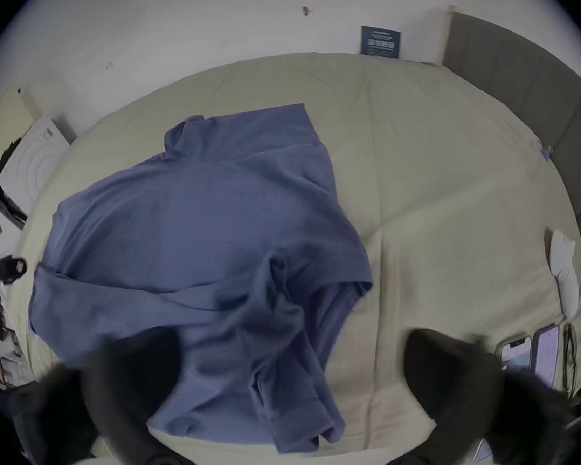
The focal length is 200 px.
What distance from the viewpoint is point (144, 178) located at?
25.0 cm

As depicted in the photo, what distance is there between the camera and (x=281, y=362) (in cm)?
12.3

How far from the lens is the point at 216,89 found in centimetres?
41.9

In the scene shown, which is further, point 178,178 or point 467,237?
point 178,178

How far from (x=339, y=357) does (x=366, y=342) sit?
0.023m

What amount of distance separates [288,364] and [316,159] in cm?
19.6

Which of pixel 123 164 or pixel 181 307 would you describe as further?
pixel 123 164

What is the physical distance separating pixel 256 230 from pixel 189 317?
0.378ft

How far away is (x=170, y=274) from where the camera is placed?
0.178 meters

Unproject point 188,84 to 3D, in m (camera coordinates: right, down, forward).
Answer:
(-0.375, -0.544, 0.539)

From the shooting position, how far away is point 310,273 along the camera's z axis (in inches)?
5.98

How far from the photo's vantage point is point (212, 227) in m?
0.191

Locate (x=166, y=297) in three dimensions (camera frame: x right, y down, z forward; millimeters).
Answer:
(-129, 67, 174)

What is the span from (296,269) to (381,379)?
0.373 ft

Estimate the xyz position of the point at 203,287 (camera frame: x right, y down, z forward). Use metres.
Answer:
(-0.079, 0.050, 0.166)

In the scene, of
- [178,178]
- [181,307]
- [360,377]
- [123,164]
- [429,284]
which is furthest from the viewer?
[123,164]

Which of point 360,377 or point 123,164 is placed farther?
point 123,164

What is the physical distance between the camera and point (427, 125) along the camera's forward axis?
0.235 m

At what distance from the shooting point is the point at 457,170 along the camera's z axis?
0.187 m

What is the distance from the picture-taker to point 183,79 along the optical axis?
0.649 metres

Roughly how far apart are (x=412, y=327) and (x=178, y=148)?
1.203 ft

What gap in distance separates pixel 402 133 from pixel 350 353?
0.907 feet

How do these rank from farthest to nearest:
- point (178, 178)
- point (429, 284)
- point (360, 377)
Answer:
1. point (178, 178)
2. point (429, 284)
3. point (360, 377)
